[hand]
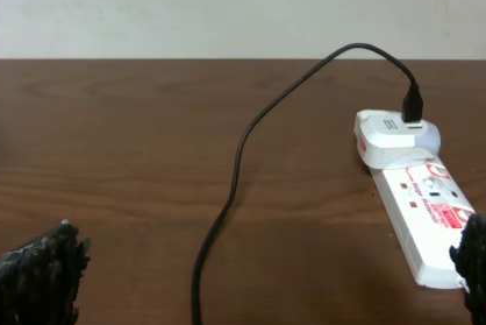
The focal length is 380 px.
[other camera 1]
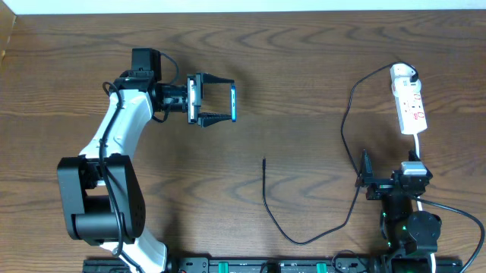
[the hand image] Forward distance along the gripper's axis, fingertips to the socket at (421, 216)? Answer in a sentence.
That'd be 163mm.
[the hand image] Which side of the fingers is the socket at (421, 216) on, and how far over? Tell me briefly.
Estimate: 124mm right.
